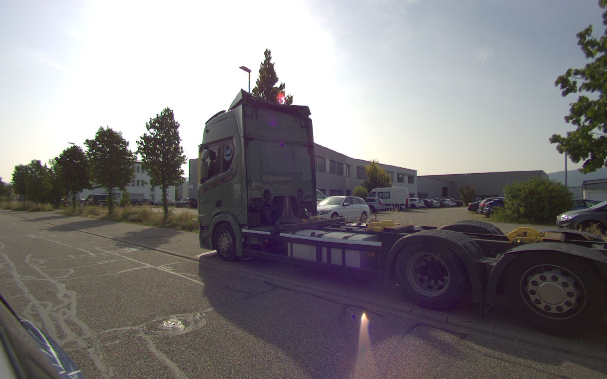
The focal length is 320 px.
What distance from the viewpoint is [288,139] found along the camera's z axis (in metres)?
8.05

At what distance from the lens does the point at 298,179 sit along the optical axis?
8174mm

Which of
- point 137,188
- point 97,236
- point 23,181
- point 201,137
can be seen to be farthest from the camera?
point 137,188

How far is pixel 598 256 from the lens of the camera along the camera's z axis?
10.6ft

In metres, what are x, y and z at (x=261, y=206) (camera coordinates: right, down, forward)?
(-0.84, 0.40, 7.15)

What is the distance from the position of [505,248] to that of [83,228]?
18.0m

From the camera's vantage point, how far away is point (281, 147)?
7.79m

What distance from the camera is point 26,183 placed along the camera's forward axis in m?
36.5

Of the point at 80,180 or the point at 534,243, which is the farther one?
the point at 80,180

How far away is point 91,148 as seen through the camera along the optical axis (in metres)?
20.5

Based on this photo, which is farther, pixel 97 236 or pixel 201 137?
pixel 97 236

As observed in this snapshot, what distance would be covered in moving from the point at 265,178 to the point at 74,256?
5.47 meters

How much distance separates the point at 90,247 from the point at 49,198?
4655 centimetres

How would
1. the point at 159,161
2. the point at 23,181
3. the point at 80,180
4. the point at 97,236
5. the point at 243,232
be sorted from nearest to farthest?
the point at 243,232
the point at 97,236
the point at 159,161
the point at 80,180
the point at 23,181

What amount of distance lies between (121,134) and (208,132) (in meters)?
17.3

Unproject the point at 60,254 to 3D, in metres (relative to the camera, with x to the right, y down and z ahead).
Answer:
(-6.43, 1.72, 8.49)

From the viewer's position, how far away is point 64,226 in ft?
56.3

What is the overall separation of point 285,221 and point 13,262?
634 centimetres

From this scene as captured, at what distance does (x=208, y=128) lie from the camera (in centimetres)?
798

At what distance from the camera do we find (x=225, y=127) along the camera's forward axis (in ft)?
24.3

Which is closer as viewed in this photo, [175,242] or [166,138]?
[175,242]

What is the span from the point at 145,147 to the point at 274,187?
11465 mm

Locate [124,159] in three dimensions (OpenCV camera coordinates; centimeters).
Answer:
(-1184, -194, 2138)
